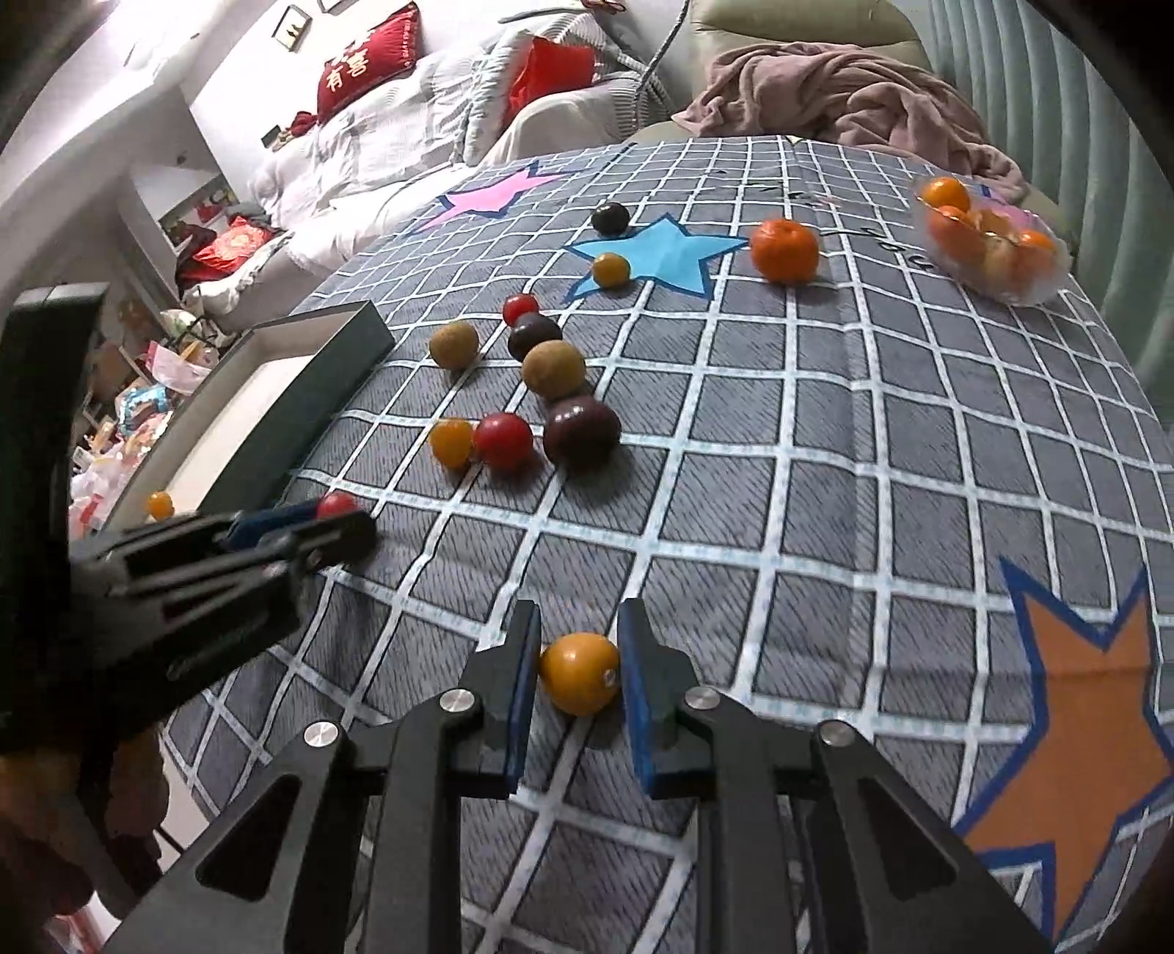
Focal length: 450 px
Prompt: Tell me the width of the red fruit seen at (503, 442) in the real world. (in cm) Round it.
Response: 2cm

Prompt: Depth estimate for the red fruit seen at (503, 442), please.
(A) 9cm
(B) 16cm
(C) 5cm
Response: B

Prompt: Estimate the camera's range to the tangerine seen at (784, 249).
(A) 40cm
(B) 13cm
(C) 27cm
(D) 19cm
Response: D

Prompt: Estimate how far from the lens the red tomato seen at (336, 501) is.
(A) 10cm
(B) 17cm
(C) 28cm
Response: B

